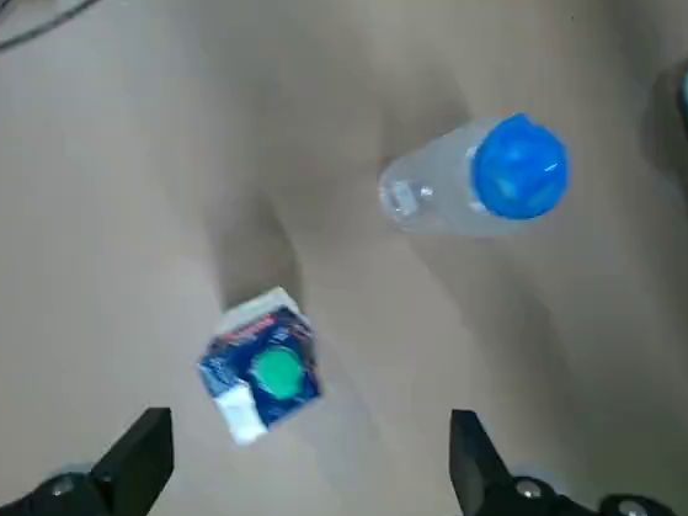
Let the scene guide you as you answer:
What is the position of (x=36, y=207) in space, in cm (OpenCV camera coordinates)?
(-32.3, -5.3, 49.5)

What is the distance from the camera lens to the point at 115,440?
1.727 feet

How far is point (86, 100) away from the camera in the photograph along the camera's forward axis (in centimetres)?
49.4

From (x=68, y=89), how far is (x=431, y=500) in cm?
62.7

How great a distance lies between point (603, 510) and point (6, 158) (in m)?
0.58

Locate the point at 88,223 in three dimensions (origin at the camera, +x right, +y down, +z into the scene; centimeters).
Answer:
(-27.3, -3.7, 50.4)

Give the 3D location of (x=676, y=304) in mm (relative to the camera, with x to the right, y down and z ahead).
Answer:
(431, 61, 618)

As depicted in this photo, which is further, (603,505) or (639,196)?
(639,196)

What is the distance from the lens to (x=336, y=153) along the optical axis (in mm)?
537

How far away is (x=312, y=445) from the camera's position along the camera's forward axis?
22.09 inches

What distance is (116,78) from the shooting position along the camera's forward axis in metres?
0.50

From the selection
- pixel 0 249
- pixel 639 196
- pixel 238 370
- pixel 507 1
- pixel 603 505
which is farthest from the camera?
pixel 639 196

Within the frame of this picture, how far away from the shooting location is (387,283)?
0.56m

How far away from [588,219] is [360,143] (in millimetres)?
300

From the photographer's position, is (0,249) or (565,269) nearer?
(0,249)

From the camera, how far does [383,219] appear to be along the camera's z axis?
551mm

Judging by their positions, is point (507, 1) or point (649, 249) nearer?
point (507, 1)

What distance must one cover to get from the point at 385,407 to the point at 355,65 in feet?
1.30

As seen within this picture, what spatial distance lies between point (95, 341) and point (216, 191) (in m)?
0.21

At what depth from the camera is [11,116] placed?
48.4cm

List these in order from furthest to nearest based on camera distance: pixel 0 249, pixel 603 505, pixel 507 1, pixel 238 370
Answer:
1. pixel 507 1
2. pixel 0 249
3. pixel 238 370
4. pixel 603 505

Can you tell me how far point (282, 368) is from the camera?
352 millimetres

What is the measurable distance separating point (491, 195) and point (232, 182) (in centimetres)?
30.9
